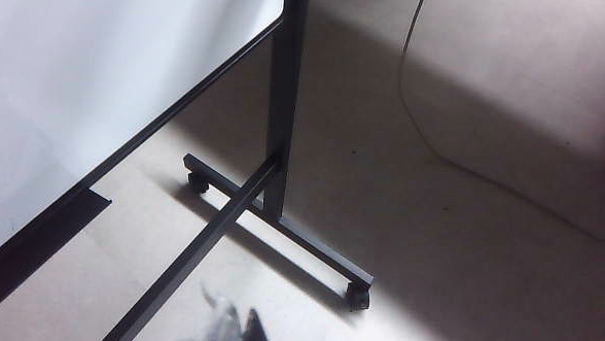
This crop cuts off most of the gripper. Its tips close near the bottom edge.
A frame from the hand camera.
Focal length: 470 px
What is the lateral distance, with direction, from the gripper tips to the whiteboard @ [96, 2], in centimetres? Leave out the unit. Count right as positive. -12.7
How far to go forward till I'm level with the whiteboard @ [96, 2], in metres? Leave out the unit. 0.271
